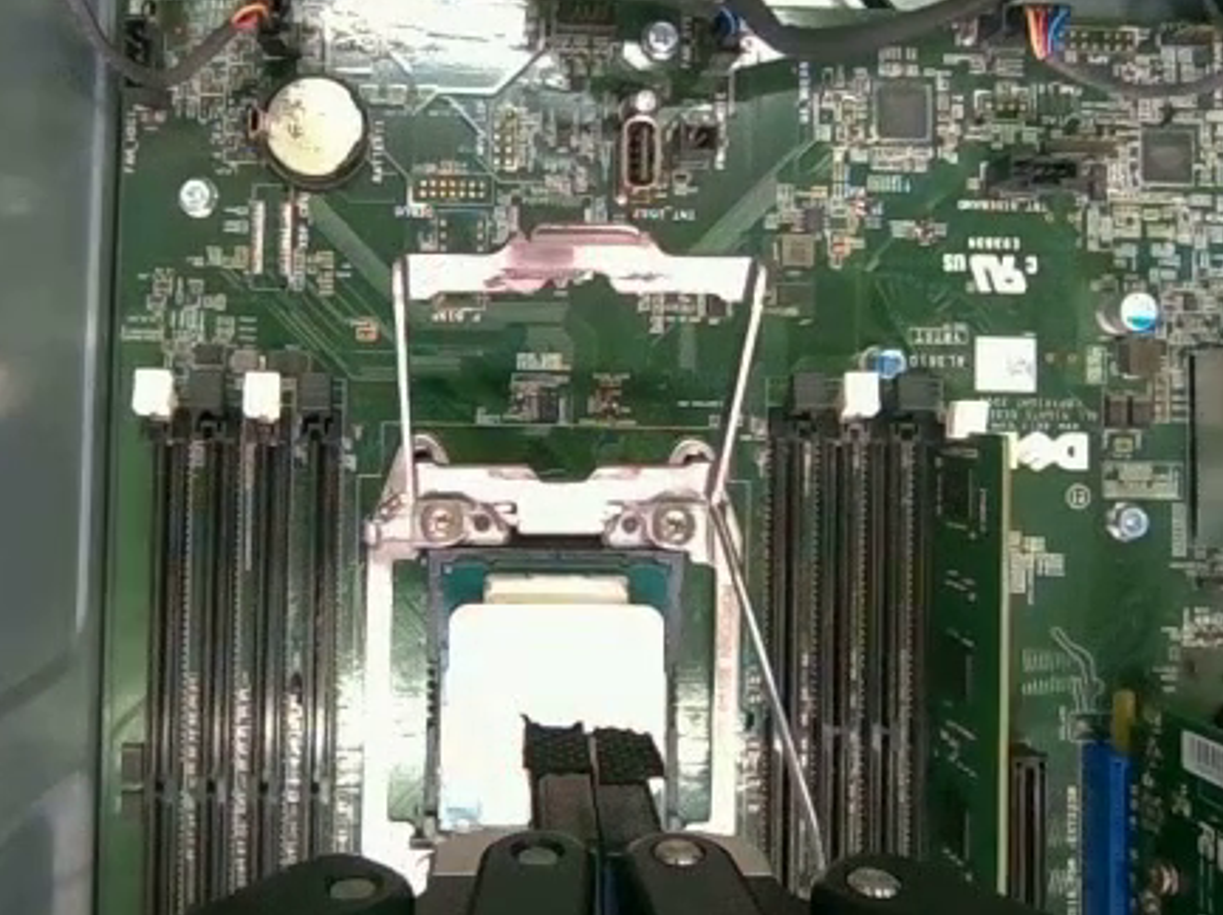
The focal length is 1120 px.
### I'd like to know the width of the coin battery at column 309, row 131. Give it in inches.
0.9 in, roughly.

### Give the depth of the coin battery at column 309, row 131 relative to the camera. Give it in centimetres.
22.7 cm from the camera.

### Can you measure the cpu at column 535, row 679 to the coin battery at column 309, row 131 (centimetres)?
approx 11.9 cm

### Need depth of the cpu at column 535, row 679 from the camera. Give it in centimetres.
It's roughly 22.1 cm from the lens.

